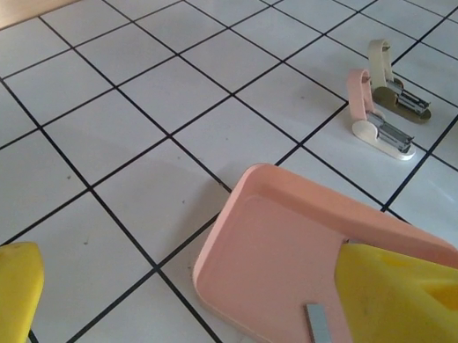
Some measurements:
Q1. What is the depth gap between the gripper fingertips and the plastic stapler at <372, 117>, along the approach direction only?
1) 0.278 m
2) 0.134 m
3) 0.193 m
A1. 1

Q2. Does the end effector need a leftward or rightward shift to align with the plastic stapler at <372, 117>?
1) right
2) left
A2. 1

